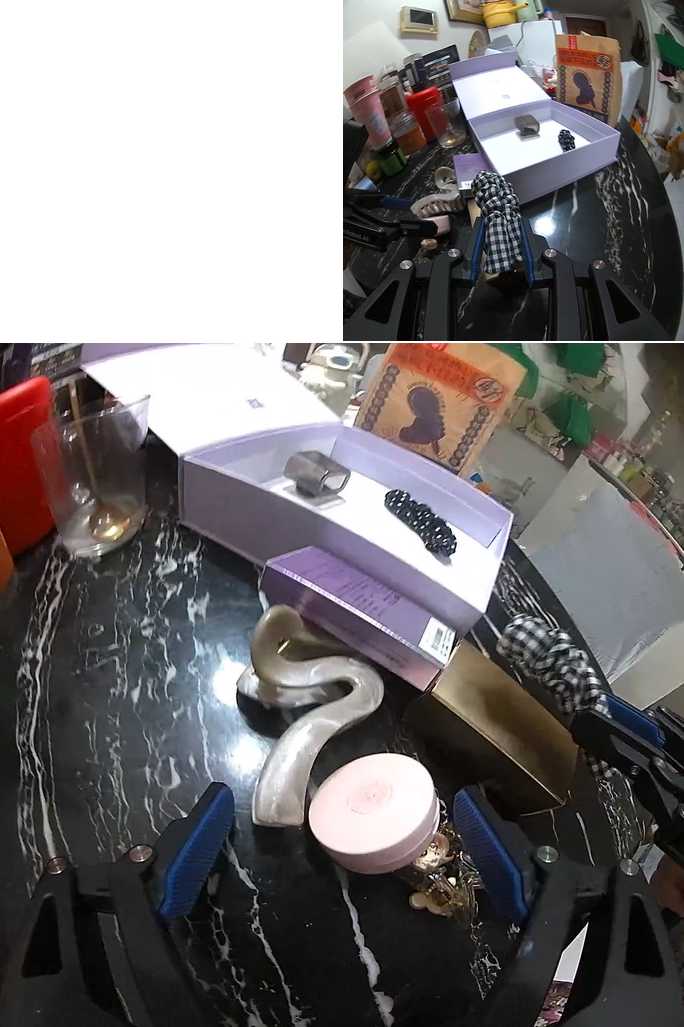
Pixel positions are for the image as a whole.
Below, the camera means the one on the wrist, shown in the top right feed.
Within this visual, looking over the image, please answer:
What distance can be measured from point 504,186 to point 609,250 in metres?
0.144

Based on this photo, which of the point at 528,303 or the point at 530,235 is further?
the point at 528,303

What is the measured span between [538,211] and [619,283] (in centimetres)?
15.8

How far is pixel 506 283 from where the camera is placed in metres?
0.138

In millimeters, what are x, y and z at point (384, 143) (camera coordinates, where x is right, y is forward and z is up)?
(-301, 288, 69)

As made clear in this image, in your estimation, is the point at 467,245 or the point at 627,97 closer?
the point at 467,245

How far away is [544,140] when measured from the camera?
0.336m

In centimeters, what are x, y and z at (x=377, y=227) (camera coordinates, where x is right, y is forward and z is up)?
(-10.5, 8.6, -4.3)

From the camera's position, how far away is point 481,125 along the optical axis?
0.359 metres

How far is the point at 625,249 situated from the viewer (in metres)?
0.141

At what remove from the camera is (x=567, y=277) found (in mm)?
57

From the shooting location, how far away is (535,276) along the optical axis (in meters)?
0.063

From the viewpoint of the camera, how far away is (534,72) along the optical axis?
0.521 m

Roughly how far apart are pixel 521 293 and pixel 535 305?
19 millimetres

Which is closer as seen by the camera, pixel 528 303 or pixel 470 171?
pixel 528 303

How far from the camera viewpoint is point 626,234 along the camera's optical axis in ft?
0.510

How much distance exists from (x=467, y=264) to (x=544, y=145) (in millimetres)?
286
